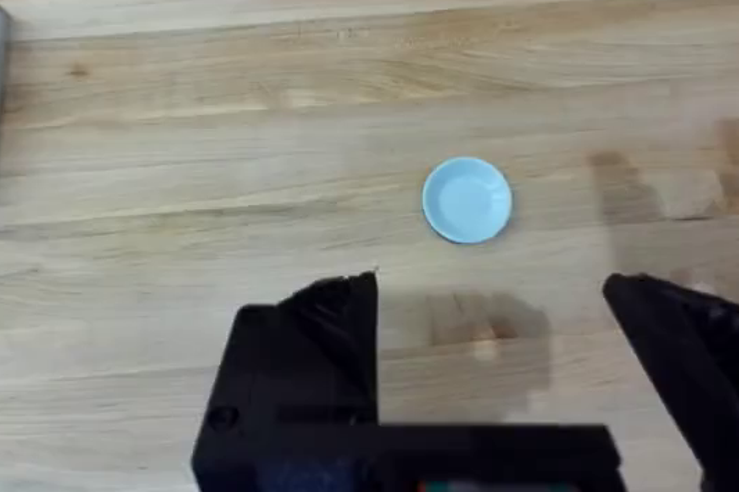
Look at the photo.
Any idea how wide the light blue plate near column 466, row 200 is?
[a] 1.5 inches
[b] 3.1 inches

b

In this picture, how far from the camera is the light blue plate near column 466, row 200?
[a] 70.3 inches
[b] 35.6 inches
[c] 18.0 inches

c

